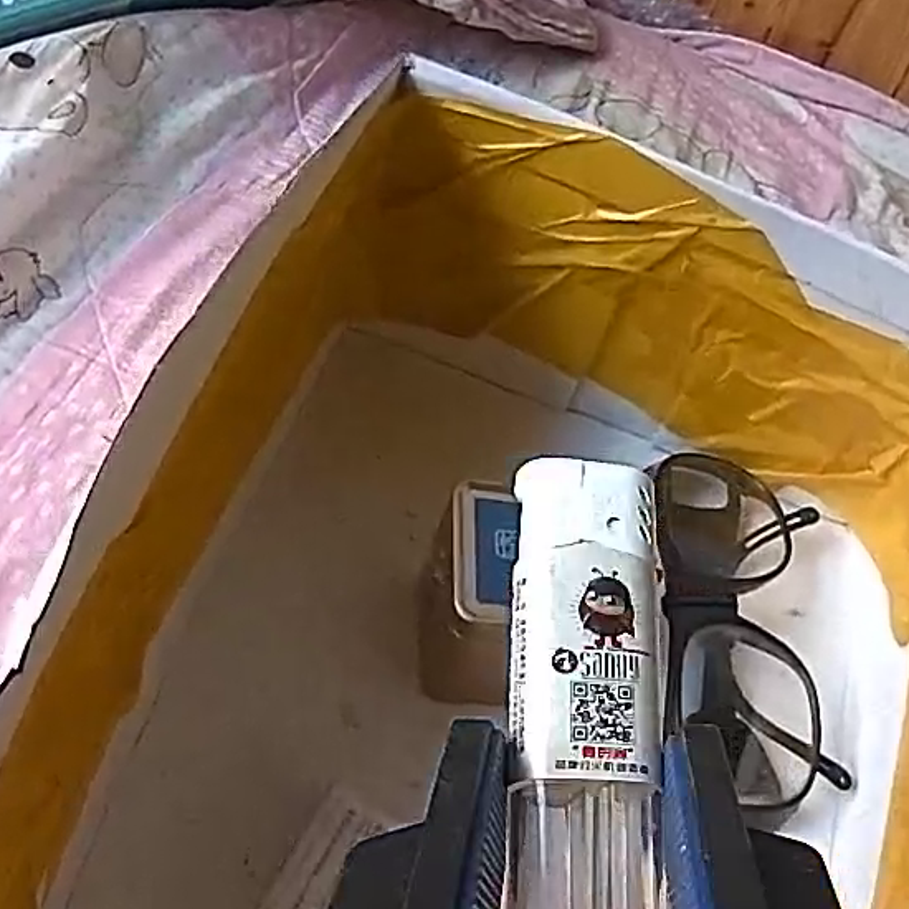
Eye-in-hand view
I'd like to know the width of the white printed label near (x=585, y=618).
roughly 1.9cm
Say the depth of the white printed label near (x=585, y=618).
roughly 13.0cm
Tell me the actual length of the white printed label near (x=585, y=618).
roughly 3.0cm
